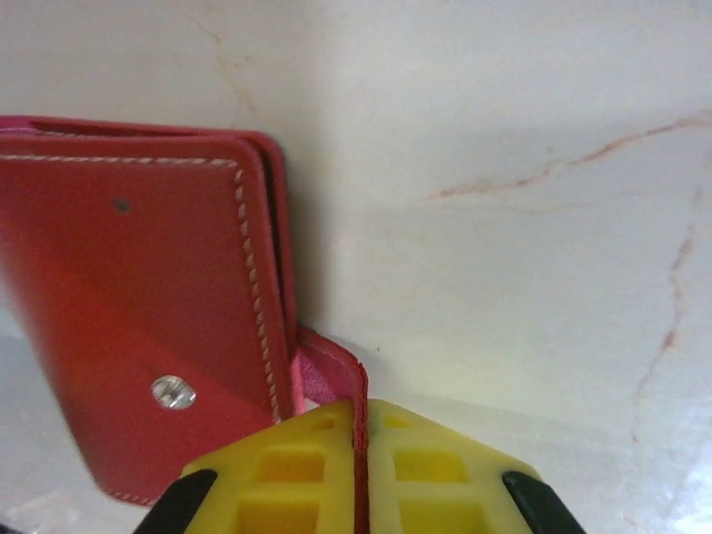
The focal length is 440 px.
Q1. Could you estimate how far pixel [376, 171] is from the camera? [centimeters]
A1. About 7.3 cm.

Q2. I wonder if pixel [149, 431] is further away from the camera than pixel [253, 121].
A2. yes

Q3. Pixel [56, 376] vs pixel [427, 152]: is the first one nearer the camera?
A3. no

